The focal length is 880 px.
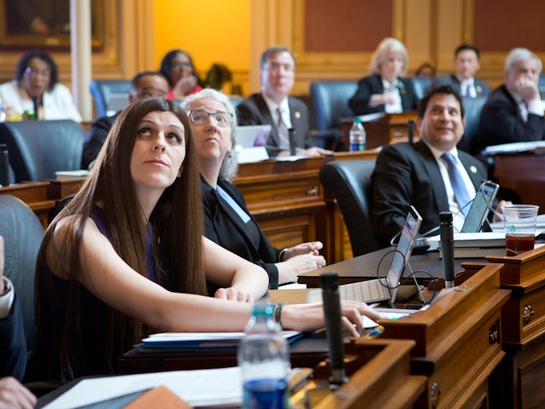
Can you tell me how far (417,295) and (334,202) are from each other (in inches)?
101

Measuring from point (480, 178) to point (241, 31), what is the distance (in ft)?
26.7

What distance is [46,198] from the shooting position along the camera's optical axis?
3.69 m

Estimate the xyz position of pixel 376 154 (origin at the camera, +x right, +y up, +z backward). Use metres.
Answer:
(0.62, 0.30, -5.34)

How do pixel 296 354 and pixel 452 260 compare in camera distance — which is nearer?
pixel 296 354

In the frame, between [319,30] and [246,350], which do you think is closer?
[246,350]

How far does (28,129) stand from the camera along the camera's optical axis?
442 centimetres

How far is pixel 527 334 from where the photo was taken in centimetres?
250

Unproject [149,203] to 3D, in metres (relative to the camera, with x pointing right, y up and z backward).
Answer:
(-0.33, 0.00, -2.37)

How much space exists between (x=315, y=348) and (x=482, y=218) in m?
1.59

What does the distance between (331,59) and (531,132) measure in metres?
4.40

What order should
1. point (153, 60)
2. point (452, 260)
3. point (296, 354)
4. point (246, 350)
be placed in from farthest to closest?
point (153, 60)
point (452, 260)
point (296, 354)
point (246, 350)

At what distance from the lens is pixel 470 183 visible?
13.1ft

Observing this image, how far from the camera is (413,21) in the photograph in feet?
33.9

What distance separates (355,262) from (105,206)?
3.04ft

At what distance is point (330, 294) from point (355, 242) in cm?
213

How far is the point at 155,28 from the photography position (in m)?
11.8

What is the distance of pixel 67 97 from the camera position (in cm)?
700

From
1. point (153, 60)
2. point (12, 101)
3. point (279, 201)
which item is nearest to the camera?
point (279, 201)

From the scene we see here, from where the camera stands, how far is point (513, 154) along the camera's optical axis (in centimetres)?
537

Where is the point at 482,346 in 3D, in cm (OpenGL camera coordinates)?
(52, -35, -217)

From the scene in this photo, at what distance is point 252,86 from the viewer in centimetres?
1020

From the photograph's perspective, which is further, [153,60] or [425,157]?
[153,60]
